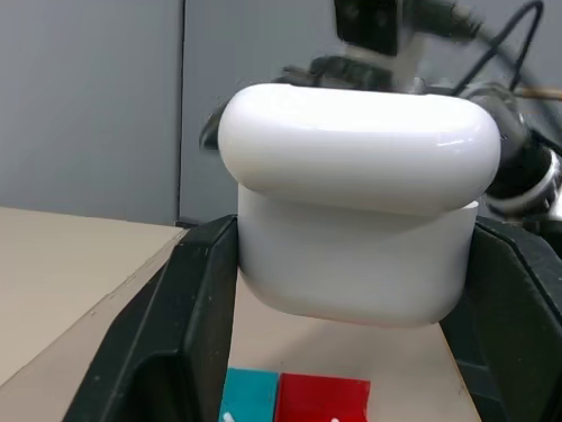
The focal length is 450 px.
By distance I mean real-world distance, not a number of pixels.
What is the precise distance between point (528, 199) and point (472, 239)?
303 mm

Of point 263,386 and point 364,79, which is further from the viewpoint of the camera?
point 263,386

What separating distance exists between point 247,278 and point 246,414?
28.1 cm

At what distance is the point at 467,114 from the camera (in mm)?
76

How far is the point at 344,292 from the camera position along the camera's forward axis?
93mm

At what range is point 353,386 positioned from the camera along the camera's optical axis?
0.342 meters

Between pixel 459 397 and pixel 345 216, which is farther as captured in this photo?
pixel 459 397

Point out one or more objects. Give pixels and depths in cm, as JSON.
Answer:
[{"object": "case", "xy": [357, 216], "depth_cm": 8.7}]

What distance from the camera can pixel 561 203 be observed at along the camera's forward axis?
0.347m

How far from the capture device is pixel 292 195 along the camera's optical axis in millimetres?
83

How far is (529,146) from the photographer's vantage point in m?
0.328

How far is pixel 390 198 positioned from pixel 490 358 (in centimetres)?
3.5

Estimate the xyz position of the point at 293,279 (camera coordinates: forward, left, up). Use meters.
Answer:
(0.094, -0.003, -0.014)

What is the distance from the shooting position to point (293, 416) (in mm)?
345

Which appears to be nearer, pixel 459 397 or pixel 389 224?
pixel 389 224

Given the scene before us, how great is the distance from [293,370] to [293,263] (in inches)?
12.92

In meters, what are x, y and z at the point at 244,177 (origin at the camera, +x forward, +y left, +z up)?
(0.084, 0.007, 0.006)

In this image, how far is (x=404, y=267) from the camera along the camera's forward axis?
8.8cm
